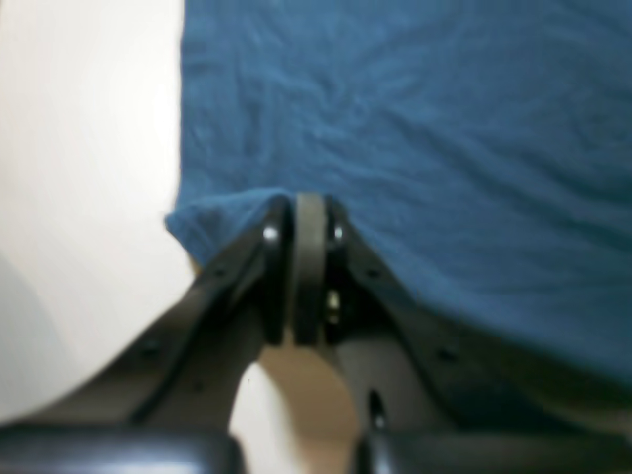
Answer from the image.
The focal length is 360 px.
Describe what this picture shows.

A blurry close-up shows a dark gripper at a raised fold of a blue cloth, with a pale surface to the left and a brownish area below.

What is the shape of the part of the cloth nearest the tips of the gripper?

It is bunched up into a raised, pointed fold.

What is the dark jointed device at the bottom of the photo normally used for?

Gripping and picking things up

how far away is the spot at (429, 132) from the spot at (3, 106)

Around 14.7 inches

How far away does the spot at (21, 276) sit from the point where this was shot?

Around 10.6 inches

